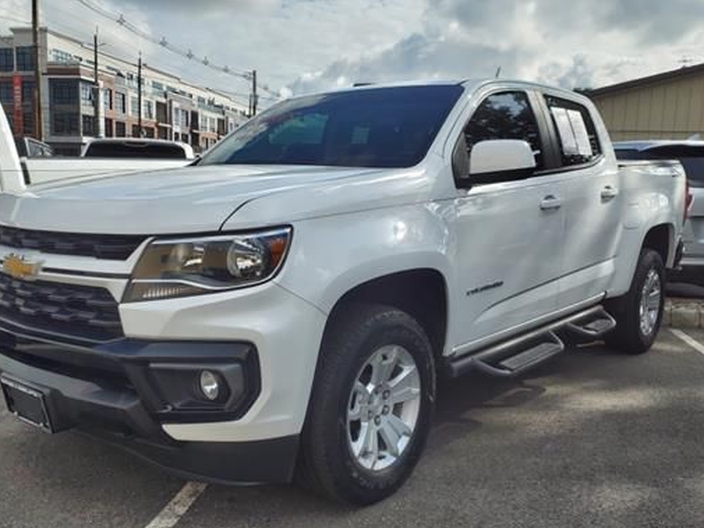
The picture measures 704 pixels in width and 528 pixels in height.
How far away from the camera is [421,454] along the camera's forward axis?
133 inches

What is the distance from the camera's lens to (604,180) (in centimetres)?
478

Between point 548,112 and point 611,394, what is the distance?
1795 millimetres

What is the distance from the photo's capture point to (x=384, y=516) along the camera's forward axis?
9.73ft

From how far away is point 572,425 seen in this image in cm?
408

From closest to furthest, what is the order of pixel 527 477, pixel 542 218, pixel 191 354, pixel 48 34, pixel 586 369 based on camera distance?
pixel 191 354 → pixel 527 477 → pixel 542 218 → pixel 586 369 → pixel 48 34

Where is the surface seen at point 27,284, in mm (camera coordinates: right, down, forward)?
(-1272, 81, 2819)

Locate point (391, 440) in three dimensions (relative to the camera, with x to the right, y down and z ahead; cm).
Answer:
(17, 76, 313)

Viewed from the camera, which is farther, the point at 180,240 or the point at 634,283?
the point at 634,283

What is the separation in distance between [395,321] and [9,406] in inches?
63.6

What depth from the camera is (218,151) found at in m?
4.34

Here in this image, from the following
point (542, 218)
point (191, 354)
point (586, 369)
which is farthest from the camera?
point (586, 369)

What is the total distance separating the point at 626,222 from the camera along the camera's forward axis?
510 centimetres

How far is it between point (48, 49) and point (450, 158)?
8423 centimetres

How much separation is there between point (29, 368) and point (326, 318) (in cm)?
119

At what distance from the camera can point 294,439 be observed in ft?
8.53

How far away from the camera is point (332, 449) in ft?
8.96

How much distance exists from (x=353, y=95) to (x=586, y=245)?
171 cm

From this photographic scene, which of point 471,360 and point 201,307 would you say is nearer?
point 201,307

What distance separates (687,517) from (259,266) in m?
2.02

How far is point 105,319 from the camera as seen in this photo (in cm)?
256

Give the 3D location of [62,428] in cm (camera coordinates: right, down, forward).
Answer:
(-108, 61, 268)

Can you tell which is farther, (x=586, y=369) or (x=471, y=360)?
(x=586, y=369)
